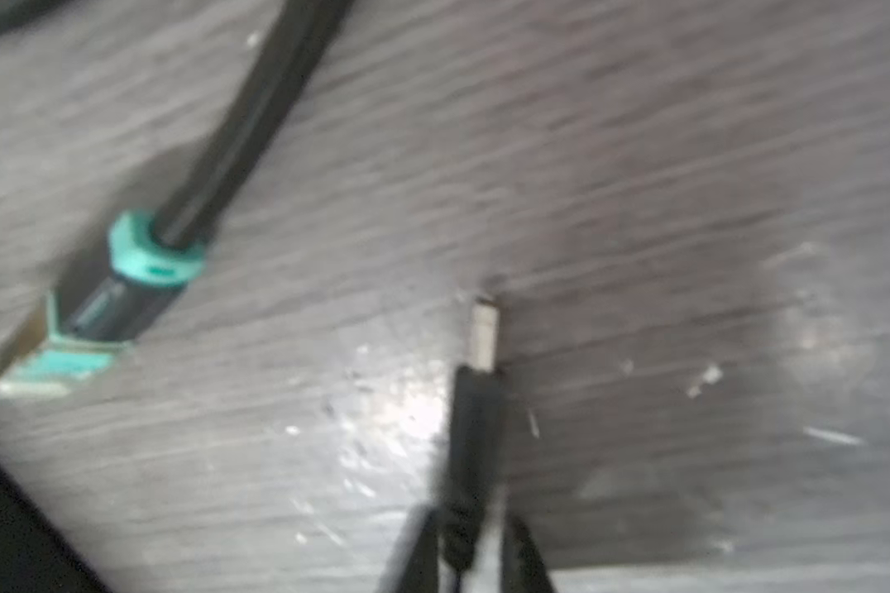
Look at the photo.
**Suppose the robot picks up the teal connector at (87, 315), then the plug at (480, 410). Which way does its hand move between the picks, right or left?
[1] left
[2] right**
2

**To push the plug at (480, 410) toward the teal connector at (87, 315), should I put my hand on the right or left side of the plug at (480, 410), as seen from the camera?
[1] left
[2] right**
2

**If you index the photo as a matrix with rows counted from the top, does the plug at (480, 410) sit in an earlier row than the teal connector at (87, 315)?
[1] yes
[2] no**
2

